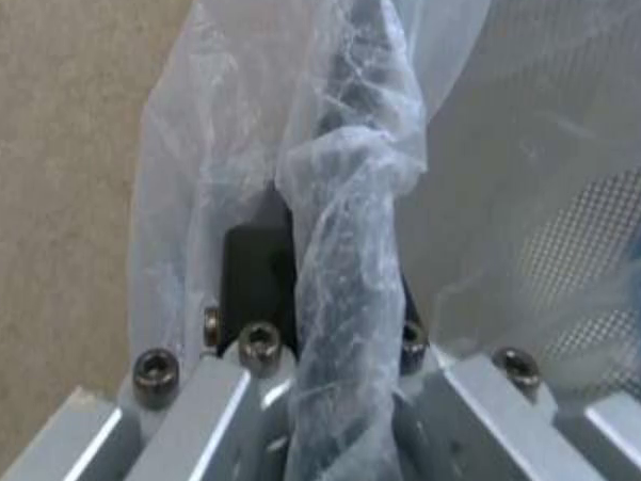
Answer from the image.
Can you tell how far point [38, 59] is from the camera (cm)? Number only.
46
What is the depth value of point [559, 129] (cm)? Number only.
22
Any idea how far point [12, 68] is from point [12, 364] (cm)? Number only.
21
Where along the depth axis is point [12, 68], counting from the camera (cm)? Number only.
45
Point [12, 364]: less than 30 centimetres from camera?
No.
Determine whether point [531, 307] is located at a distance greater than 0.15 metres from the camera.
Yes.
